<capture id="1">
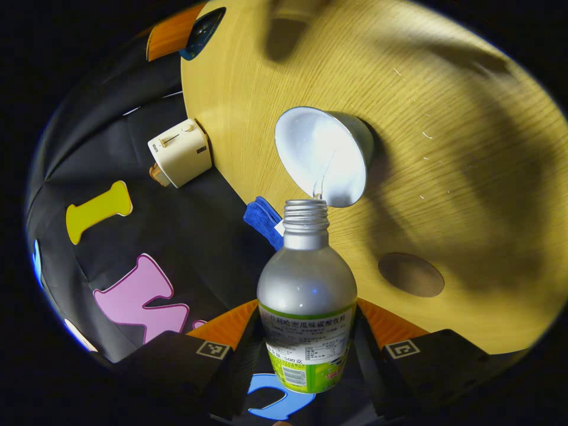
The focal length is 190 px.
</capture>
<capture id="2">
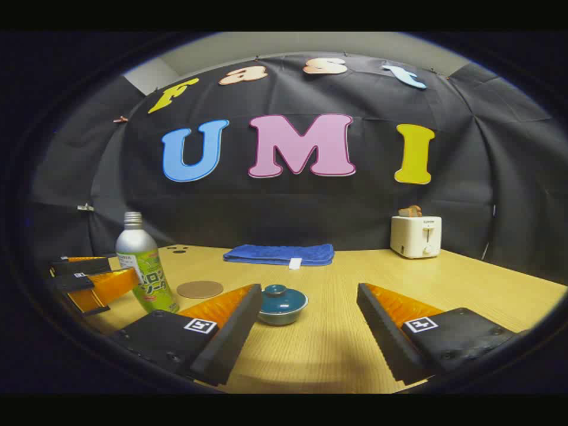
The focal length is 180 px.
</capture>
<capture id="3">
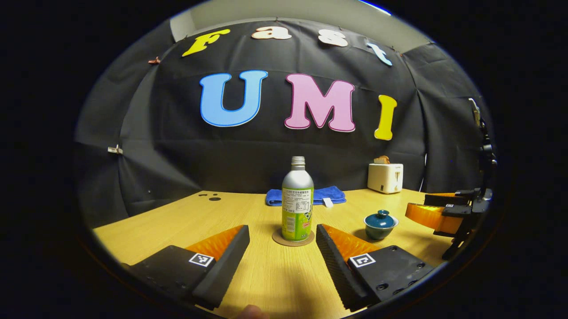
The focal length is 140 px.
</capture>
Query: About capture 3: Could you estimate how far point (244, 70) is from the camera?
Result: 494 millimetres
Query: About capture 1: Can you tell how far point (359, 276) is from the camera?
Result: 298 millimetres
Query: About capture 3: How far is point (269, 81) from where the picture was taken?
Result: 520 millimetres
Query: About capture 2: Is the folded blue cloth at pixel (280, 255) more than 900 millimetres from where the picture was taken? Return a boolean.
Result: false
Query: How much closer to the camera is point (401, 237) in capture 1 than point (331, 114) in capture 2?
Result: 372 millimetres
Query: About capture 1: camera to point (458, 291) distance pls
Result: 123 millimetres
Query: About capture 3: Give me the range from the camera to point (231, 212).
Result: 377 millimetres
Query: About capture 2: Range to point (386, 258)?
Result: 493 millimetres
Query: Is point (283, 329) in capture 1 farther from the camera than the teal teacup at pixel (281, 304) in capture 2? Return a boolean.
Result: false
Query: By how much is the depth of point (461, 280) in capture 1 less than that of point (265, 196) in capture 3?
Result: 469 millimetres
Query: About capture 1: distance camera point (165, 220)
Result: 455 millimetres
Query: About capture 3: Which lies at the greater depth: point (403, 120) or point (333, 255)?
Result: point (403, 120)
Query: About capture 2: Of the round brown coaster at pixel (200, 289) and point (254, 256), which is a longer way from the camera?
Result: point (254, 256)
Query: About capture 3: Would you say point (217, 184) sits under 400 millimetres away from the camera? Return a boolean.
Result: false
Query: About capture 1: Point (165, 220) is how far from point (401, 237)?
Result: 533 millimetres
